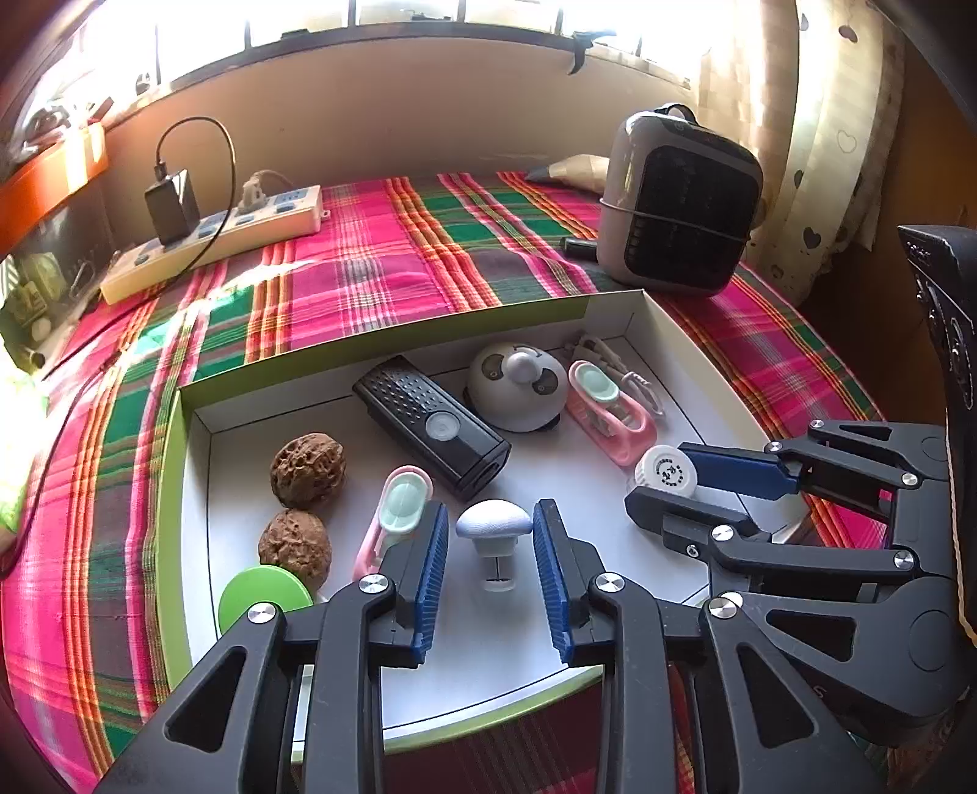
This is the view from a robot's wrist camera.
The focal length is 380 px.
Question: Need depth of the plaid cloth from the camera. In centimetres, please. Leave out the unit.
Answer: 26.5

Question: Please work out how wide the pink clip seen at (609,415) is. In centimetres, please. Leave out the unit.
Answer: 2.5

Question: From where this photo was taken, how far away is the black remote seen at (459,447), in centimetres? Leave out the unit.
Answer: 13.3

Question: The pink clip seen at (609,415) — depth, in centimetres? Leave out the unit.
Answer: 15.2

